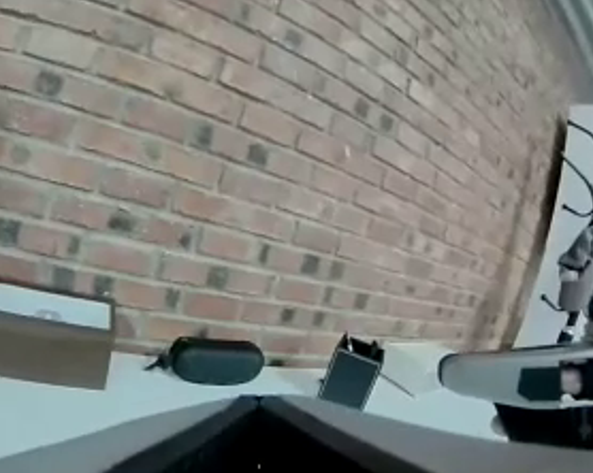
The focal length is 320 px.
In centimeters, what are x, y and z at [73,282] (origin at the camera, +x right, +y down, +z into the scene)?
(-35.3, 7.4, 43.8)

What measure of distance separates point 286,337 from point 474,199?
2.374ft

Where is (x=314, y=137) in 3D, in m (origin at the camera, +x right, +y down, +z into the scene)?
(0.037, -0.194, 0.618)

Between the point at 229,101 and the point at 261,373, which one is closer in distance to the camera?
the point at 229,101

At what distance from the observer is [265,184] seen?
0.583m

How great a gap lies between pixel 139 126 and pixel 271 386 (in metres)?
0.510

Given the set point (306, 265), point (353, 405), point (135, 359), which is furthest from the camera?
point (306, 265)

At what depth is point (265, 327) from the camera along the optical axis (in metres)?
0.642

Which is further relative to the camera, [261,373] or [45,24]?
[261,373]

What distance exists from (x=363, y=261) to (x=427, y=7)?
682 mm

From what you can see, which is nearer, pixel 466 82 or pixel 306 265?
pixel 306 265

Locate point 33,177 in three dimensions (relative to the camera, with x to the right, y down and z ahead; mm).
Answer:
(-386, -89, 381)

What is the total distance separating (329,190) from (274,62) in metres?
0.271

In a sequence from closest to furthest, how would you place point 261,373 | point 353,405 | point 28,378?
point 28,378
point 353,405
point 261,373

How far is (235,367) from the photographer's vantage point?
1.666 feet

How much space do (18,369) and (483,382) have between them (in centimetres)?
49.3

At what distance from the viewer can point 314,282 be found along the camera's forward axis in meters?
0.685

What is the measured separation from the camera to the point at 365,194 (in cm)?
71.3

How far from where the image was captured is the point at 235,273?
1.921 ft

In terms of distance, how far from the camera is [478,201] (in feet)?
3.192

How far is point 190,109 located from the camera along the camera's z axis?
0.488 metres

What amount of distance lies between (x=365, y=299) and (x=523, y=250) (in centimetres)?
92.6

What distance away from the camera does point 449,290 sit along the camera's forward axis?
0.971 meters
